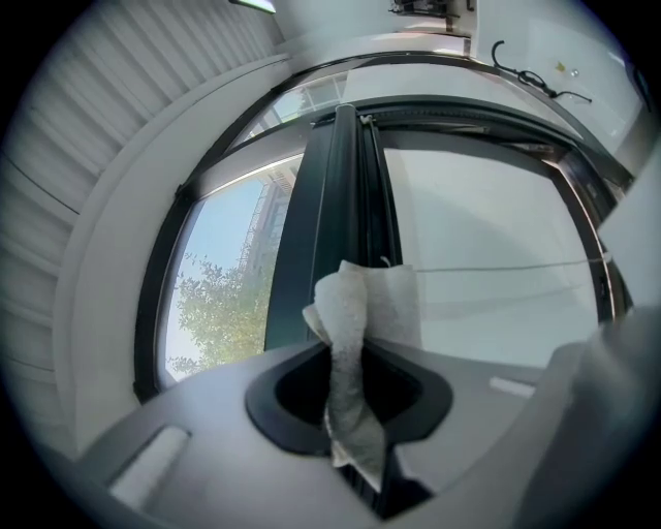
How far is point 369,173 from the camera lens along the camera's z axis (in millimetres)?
214

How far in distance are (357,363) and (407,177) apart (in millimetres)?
340

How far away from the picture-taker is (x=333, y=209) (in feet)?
0.558

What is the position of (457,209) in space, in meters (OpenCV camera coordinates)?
(0.228, -0.098, 0.240)

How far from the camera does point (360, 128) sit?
0.856 feet

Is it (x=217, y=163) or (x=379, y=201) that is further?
(x=217, y=163)

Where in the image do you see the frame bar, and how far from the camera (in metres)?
(334, 196), 0.177 metres

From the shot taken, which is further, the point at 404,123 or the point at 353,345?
the point at 404,123

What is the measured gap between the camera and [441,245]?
0.228 metres

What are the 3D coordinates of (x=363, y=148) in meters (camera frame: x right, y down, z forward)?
(0.048, -0.197, 0.233)

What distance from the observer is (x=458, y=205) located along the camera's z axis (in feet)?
0.791

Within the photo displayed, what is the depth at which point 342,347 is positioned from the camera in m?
0.092

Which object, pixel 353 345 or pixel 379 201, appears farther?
pixel 379 201

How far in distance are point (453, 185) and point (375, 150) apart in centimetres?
17.8

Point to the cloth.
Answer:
[365,309]

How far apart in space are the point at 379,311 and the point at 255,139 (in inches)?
21.33

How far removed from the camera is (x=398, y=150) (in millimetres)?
320

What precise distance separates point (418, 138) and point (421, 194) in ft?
0.541

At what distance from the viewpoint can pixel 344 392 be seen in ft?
0.284
